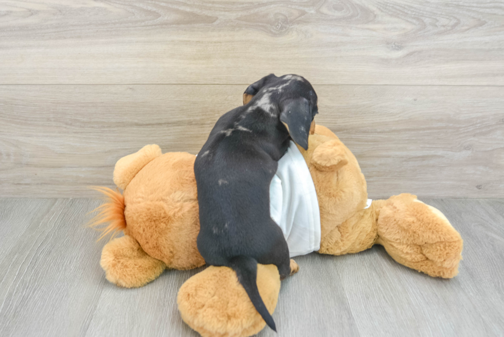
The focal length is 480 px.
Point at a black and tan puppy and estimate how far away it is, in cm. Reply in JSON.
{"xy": [250, 179], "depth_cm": 55.6}
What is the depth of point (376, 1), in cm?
70.0
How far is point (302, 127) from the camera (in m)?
0.572
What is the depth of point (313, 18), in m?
0.707
